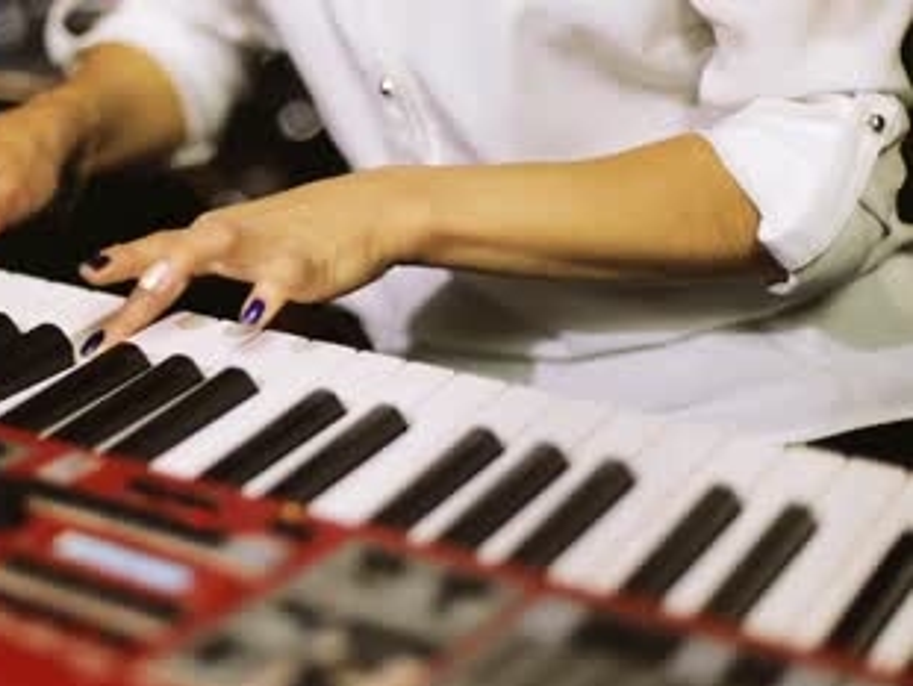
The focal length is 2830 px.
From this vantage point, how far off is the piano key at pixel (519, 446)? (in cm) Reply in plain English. About 109.8cm from the camera.
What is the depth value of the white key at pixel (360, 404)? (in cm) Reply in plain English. The camera is 113.6cm from the white key at pixel (360, 404).
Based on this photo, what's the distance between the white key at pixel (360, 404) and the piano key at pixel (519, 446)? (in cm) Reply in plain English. About 7.3cm apart.
